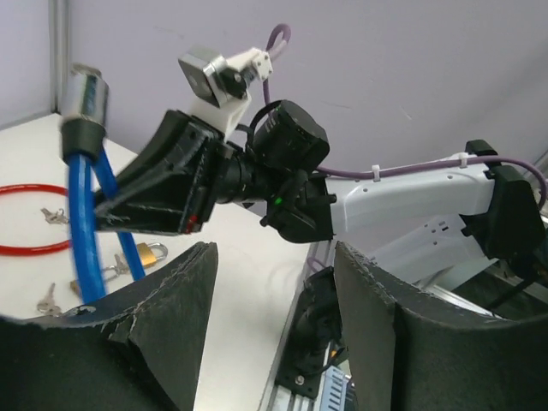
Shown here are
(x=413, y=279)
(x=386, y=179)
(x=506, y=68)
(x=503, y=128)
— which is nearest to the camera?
(x=386, y=179)

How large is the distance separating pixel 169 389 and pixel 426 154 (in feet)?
2.283

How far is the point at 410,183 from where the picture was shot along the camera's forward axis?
0.373m

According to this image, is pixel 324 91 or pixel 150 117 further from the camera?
pixel 150 117

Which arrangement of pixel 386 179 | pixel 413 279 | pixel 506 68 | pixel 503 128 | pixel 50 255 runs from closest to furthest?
pixel 386 179 → pixel 413 279 → pixel 50 255 → pixel 506 68 → pixel 503 128

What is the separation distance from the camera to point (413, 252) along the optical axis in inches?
17.50

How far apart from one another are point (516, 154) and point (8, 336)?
2.560 ft

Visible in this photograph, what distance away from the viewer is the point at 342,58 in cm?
63.0

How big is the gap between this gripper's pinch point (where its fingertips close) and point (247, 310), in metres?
0.469

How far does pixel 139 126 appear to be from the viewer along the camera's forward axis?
822 mm

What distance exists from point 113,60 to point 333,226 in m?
0.671

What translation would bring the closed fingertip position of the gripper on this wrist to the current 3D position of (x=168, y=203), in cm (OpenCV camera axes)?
(-9.2, -2.3, 14.0)

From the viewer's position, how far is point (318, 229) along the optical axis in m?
0.388

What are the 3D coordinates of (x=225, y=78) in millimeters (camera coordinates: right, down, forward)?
(-40, -106, 272)

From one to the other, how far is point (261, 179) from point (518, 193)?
0.270 meters

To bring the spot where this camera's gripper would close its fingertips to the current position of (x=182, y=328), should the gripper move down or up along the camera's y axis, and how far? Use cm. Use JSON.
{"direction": "down", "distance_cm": 1.7}

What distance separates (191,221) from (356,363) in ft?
0.747

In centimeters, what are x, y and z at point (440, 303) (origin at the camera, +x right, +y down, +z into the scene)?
(4.0, 2.3, 8.1)

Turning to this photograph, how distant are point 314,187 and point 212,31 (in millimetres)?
467

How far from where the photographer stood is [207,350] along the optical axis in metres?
0.506

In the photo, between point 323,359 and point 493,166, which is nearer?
point 493,166

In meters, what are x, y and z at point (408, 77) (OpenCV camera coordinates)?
(0.249, -0.243, 0.616)

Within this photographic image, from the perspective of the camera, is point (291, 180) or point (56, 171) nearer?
point (291, 180)

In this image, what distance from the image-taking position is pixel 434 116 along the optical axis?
0.638 m

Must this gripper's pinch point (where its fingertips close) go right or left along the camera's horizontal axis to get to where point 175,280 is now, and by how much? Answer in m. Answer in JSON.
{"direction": "left", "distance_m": 0.029}

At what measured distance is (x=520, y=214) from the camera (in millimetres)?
362

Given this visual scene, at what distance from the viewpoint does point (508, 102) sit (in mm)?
592
